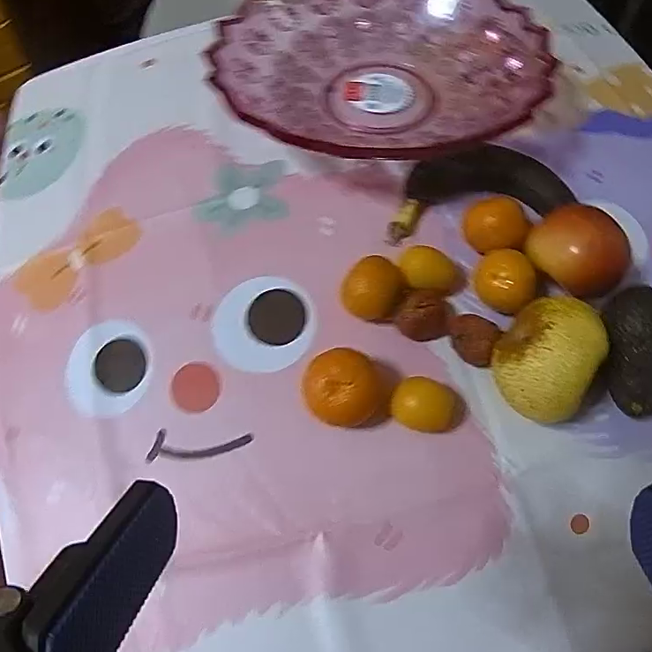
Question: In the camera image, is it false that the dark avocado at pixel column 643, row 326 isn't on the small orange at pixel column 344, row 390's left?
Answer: No.

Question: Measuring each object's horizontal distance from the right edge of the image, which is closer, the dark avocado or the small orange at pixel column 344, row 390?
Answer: The dark avocado.

